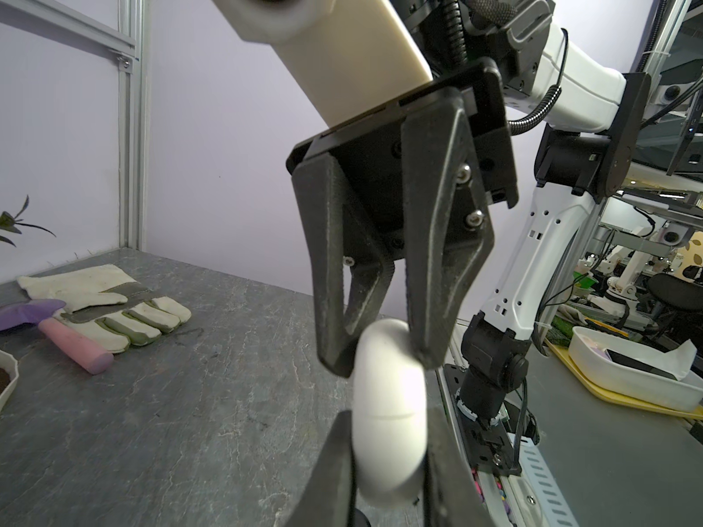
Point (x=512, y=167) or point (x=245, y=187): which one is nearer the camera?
That would be point (x=512, y=167).
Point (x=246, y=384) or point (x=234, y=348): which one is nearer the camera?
That would be point (x=246, y=384).
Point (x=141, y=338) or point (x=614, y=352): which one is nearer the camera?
That would be point (x=141, y=338).
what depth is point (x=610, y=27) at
It's 541 mm away.
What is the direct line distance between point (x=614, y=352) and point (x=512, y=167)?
About 736 mm apart.
